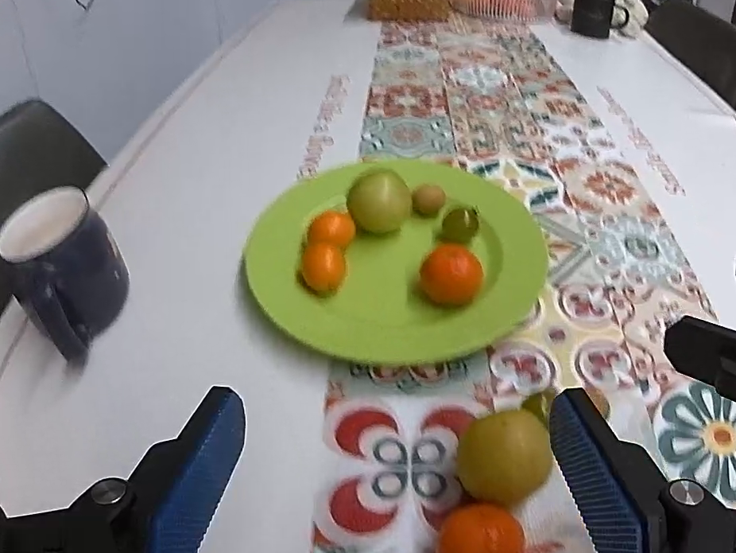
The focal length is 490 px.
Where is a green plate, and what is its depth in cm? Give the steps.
Position in the image: (377, 320)
Opposite edges: (244, 262), (547, 262)
Span in pixels = 547 - 244 = 303 px
True span ≈ 21.5 cm
Depth = focal length × true span / span in pixels = 490 × 21.5 / 303 = 34.8 cm
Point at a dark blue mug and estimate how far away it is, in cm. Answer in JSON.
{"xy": [68, 273], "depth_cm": 27.1}
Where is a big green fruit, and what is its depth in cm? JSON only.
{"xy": [505, 453], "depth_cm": 21.0}
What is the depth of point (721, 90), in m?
0.696
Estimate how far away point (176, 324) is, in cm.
32.2
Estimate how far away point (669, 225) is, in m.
0.405
